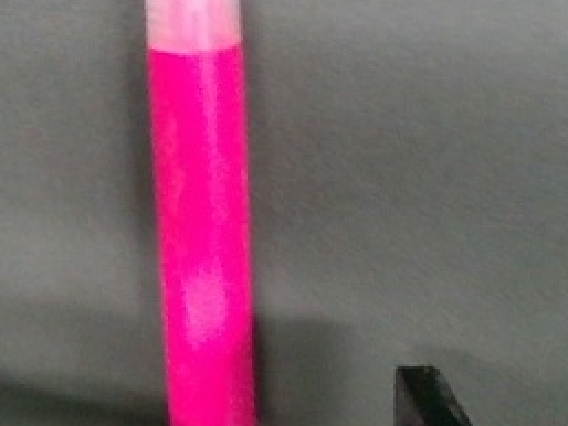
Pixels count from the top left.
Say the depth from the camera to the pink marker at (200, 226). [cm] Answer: 14.5 centimetres.
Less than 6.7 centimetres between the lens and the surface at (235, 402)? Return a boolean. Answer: False
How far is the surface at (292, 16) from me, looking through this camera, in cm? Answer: 14.5 centimetres.
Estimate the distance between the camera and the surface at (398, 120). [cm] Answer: 15.4 centimetres.
